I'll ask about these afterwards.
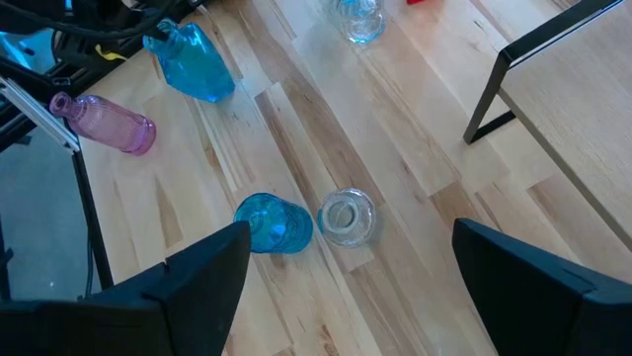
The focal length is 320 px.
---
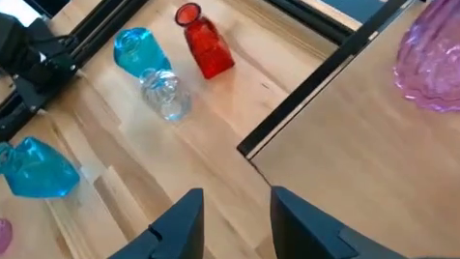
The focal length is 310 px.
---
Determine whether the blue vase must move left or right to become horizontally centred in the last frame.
right

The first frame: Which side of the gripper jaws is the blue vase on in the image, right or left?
left

